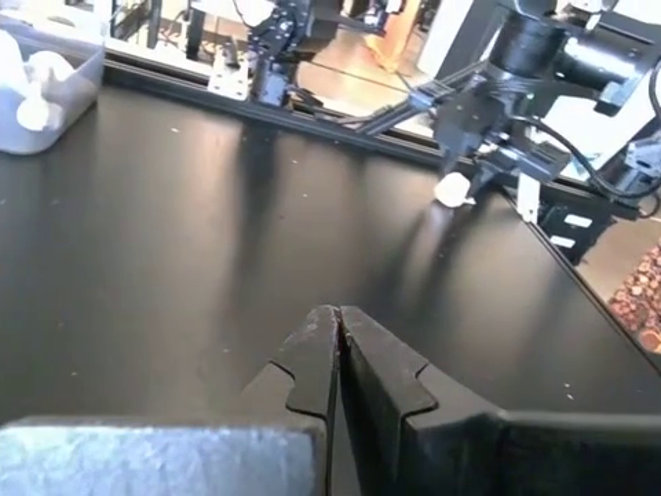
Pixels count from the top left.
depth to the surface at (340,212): 18.1 inches
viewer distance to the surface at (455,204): 22.0 inches
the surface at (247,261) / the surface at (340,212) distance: 5.6 inches
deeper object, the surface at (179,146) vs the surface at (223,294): the surface at (179,146)
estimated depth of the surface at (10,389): 8.0 inches
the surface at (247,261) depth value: 13.6 inches
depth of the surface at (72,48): 18.4 inches
